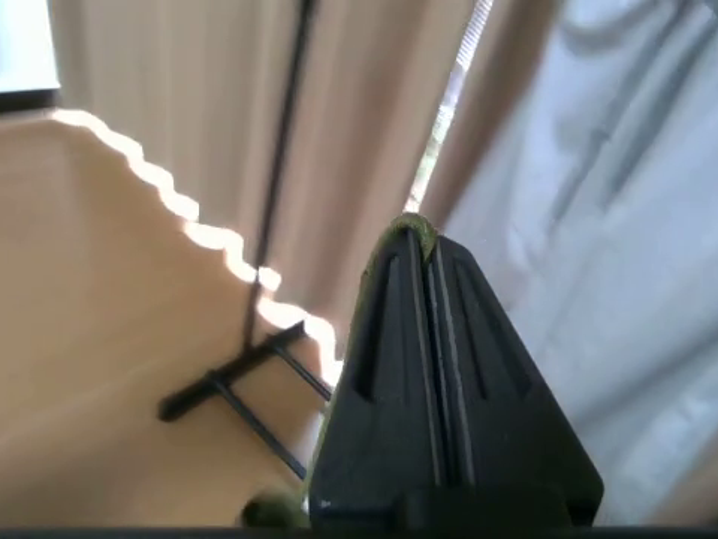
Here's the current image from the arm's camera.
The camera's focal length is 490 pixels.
Q: Between the spot at <325, 333> and the spot at <226, 443>, how far is it?
(A) 32.5 centimeters
(B) 69.0 centimeters
A: (A)
Q: Is it the case that the spot at <187, 402> is closer to the camera than the spot at <160, 514>?
(A) Yes
(B) No
A: (B)
Q: Distance between the spot at <168, 515> and the spot at <299, 433> please
(A) 14.8 centimeters
(B) 27.0 centimeters
(C) 49.2 centimeters
A: (B)
Q: Estimate depth: the spot at <226, 443>.
(A) 94.9 centimeters
(B) 64.2 centimeters
(C) 43.5 centimeters
(D) 140.3 centimeters
A: (A)
